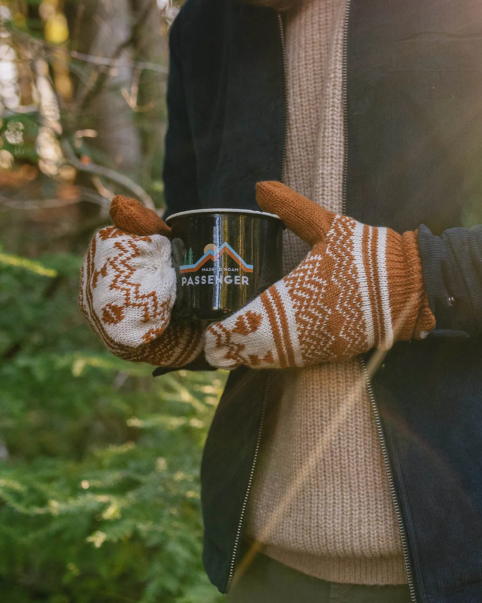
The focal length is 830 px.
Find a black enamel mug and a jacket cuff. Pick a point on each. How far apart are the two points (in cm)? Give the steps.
Black enamel mug: at (223, 259), depth ≈ 68.3 cm
Jacket cuff: at (447, 282), depth ≈ 65.7 cm
Offset across the image ≈ 17.9 cm
Depth offset = 68.3 − 65.7 = 2.6 cm
Straight-line distance = √(offset across the image² + depth offset²) = √(17.9² + 2.6²) = 18.1 cm
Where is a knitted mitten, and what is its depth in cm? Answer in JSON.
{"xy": [328, 294], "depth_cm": 65.6}
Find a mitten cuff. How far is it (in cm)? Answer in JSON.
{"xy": [406, 288], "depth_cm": 65.9}
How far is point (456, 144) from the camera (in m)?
0.718
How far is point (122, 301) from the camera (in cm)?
68.3
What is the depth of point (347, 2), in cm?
75.6
